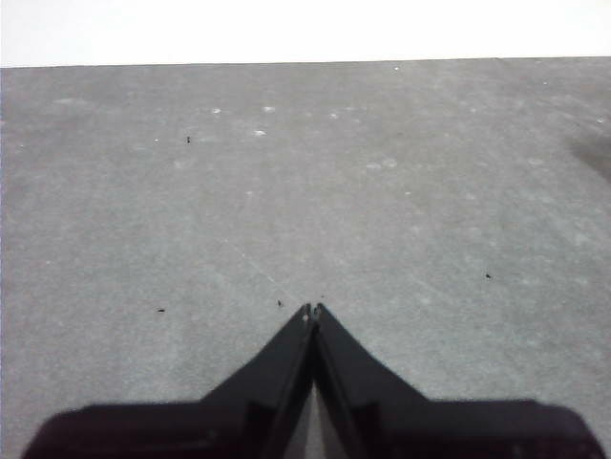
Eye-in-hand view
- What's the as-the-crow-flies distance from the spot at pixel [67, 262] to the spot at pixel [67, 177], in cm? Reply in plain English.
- roughly 12.6 cm
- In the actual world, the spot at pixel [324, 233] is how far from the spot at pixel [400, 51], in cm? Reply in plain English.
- roughly 52.1 cm
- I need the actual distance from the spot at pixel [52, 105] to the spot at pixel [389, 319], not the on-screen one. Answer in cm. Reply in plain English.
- Around 49.1 cm.
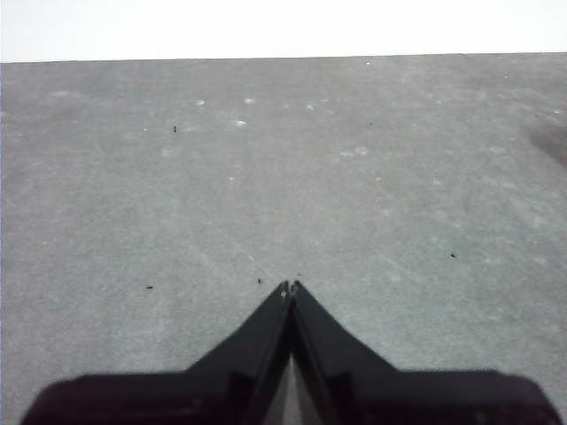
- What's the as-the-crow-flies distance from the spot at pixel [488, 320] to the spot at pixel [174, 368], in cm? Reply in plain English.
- roughly 19.3 cm
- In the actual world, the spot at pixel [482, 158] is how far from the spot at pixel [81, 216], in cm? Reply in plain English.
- roughly 39.6 cm
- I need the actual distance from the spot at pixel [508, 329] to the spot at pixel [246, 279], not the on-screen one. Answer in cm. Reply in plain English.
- Around 17.0 cm.
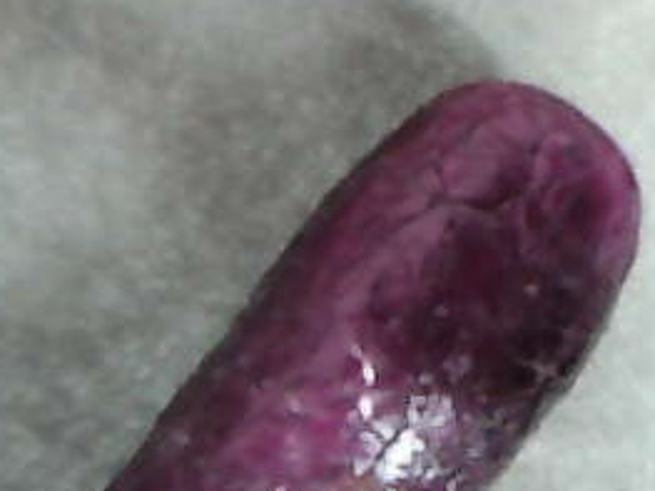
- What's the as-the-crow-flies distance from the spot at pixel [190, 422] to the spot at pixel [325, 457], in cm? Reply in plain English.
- roughly 1.8 cm
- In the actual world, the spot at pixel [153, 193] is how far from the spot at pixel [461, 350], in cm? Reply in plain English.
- roughly 5.6 cm
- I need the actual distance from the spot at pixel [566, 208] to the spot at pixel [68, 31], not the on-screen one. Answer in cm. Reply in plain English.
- Around 7.6 cm.
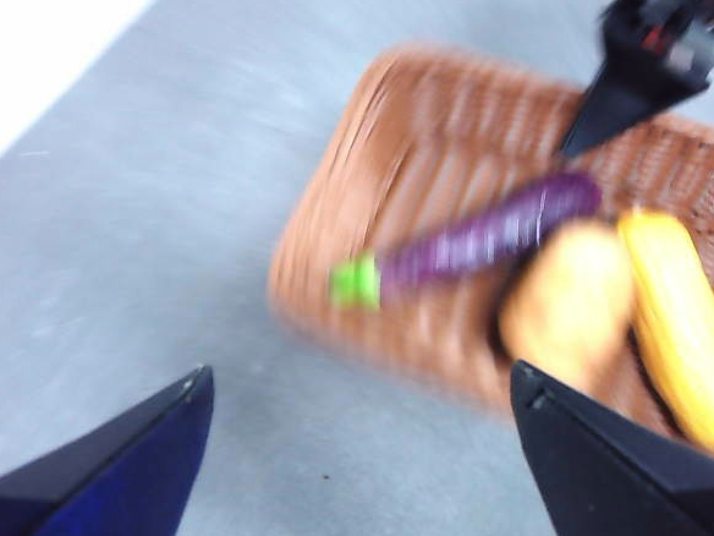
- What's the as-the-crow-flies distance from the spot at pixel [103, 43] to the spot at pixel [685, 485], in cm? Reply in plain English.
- roughly 78.8 cm
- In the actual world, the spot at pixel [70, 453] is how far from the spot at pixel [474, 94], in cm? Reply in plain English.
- roughly 34.3 cm
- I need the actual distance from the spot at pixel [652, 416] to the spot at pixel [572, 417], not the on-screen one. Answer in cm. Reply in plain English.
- Around 26.9 cm.
